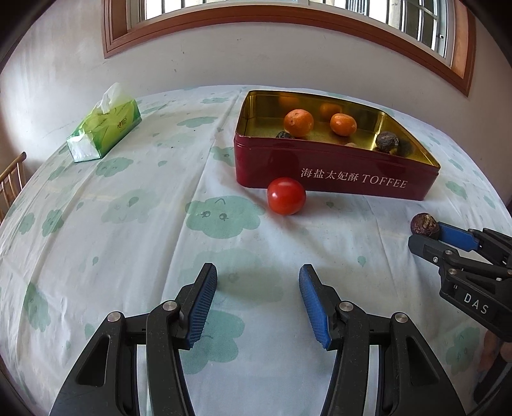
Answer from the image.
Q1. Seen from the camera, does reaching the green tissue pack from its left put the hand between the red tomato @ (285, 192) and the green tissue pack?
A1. no

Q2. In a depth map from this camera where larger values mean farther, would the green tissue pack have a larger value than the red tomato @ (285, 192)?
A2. yes

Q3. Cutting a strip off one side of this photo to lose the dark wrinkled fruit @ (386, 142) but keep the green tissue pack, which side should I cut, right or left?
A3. right

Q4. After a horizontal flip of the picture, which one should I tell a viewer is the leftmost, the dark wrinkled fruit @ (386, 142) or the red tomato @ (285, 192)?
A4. the dark wrinkled fruit

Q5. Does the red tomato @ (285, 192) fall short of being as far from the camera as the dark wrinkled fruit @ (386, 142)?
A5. yes

